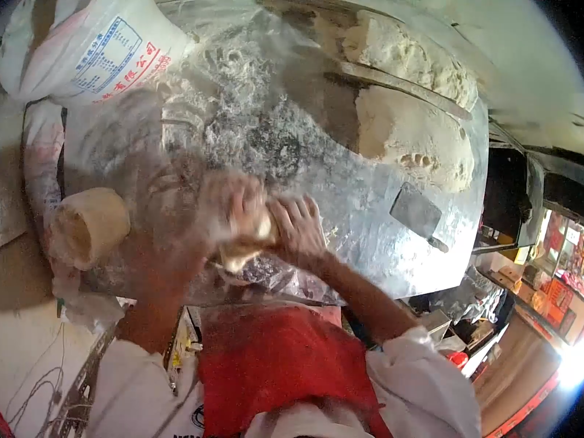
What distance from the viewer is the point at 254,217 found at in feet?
1.25

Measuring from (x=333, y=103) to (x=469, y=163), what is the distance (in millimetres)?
407

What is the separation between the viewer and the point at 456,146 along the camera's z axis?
41.5 cm

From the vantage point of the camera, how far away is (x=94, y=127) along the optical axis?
13.28 inches

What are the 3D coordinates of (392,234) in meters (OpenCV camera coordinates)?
(0.274, 0.041, 0.566)

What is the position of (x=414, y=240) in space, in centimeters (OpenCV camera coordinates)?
(35.8, 5.9, 58.4)

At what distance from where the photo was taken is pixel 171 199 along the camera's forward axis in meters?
0.43

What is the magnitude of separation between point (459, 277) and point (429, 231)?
14.01 inches

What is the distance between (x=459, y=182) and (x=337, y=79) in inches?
16.26

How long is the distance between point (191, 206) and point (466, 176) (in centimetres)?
70.5

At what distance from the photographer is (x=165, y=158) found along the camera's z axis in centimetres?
40.7

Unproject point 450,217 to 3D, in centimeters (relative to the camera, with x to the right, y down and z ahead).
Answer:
(52.9, -0.7, 60.8)

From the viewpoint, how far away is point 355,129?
47.6 cm

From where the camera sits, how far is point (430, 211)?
56.9 centimetres

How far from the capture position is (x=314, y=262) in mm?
405

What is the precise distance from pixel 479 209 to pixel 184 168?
0.98 m

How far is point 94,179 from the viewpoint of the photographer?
1.117 ft
